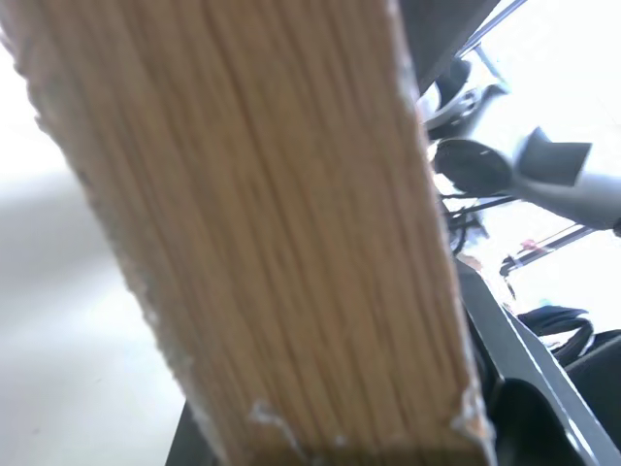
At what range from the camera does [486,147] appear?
256 mm

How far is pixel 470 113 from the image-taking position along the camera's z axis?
0.257m

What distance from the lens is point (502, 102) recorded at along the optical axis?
262 millimetres

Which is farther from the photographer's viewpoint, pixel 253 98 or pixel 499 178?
pixel 499 178

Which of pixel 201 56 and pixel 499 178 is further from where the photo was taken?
pixel 499 178

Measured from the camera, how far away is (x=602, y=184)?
24.8 centimetres

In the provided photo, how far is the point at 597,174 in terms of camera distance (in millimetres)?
248

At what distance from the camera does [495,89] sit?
0.261 metres

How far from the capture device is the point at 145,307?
56 millimetres

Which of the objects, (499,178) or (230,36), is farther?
(499,178)

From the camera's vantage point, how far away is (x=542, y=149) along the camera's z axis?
0.855 ft

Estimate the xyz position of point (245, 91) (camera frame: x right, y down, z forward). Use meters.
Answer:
(-0.008, -0.017, 0.046)

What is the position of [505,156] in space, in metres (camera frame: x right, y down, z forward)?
(0.131, -0.052, 0.256)

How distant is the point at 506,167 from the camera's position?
260 mm

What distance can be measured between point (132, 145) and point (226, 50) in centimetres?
1.7

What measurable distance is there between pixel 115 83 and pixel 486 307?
6.8 centimetres

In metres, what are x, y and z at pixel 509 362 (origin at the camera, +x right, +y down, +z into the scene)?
(0.033, 0.021, 0.063)

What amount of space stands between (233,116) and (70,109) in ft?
0.067
